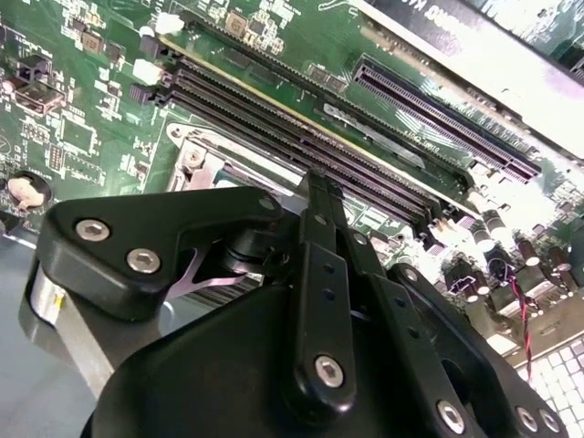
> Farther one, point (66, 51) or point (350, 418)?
Point (66, 51).
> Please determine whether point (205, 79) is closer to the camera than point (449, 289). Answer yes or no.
Yes.
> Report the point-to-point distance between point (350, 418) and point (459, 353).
0.046 m.
